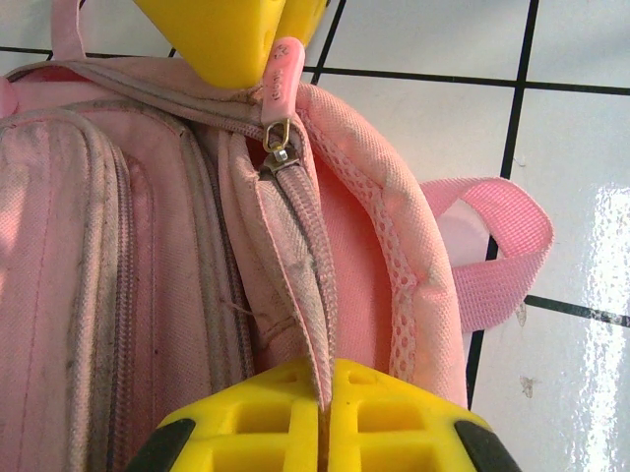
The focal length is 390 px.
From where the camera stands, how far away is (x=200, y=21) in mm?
88

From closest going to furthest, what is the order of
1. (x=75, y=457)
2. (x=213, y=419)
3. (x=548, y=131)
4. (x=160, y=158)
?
(x=213, y=419) → (x=75, y=457) → (x=160, y=158) → (x=548, y=131)

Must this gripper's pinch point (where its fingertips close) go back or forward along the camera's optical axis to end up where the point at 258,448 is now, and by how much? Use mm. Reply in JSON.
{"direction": "back", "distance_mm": 35}

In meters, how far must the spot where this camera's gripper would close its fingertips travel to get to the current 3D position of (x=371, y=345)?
0.020

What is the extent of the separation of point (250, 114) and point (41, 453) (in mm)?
107

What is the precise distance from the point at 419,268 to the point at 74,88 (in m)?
0.177

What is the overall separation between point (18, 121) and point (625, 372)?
23.6 centimetres

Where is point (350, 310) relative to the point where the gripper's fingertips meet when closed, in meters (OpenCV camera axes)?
(0.009, -0.014, 0.017)

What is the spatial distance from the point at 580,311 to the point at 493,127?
0.281ft

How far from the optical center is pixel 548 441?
0.132 m

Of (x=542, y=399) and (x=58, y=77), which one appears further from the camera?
(x=58, y=77)

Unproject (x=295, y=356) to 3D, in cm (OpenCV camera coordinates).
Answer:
(-0.4, 2.9, 9.4)

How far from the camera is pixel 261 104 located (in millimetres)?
111

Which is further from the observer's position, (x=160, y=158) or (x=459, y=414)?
(x=160, y=158)

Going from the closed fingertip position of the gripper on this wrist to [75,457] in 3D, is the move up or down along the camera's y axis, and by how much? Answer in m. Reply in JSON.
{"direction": "down", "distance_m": 0.021}

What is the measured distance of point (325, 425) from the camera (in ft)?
0.224

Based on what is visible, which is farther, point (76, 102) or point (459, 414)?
point (76, 102)

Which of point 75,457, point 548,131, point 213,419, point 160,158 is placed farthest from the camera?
point 548,131

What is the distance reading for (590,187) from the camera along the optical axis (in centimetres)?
15.7

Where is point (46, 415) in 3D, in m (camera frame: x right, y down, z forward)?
(-0.070, 0.047, 0.101)

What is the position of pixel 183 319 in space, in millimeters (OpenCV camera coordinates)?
(-36, 22, 108)

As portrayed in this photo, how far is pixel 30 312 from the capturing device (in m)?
0.111

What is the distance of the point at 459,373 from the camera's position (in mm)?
94

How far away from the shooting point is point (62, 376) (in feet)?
0.334

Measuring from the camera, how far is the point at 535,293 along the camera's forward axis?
0.148 metres

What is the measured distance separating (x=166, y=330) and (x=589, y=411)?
142 millimetres

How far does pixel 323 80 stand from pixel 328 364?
0.170m
